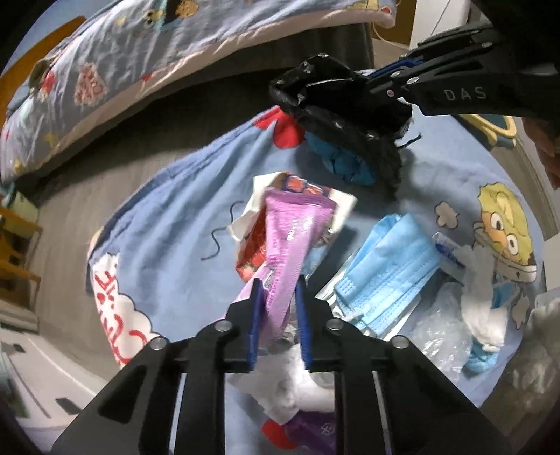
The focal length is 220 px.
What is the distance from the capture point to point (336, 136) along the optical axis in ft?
0.446

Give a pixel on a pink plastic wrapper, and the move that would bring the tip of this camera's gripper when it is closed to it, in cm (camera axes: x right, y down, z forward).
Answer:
(294, 231), offset (0.8, -3.5, -0.6)

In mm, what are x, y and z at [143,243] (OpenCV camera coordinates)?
(-127, 11, 170)

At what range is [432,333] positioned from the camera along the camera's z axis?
0.130m

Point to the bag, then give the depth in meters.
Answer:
(336, 105), 0.135 meters

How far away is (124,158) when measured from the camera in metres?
0.589

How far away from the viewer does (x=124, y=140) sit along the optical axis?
0.628m

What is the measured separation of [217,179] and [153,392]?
179 mm

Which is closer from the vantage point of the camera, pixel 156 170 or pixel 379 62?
pixel 156 170

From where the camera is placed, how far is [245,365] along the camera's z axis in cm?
6.2

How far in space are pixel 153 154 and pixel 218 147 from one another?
0.526m

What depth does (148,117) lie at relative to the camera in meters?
0.653

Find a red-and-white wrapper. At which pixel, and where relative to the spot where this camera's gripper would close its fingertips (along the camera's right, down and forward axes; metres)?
(256, 252), offset (-0.018, -0.019, 0.026)

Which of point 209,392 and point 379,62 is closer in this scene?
point 209,392

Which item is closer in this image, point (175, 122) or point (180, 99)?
point (175, 122)

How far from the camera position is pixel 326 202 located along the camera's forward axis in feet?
0.440

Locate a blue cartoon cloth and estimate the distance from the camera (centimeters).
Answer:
(168,210), 18.3 centimeters

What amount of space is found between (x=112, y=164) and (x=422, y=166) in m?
0.889

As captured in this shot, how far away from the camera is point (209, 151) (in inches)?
8.09

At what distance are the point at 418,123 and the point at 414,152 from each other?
2.31 inches

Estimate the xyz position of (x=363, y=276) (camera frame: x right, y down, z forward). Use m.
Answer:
(0.053, 0.029, 0.130)
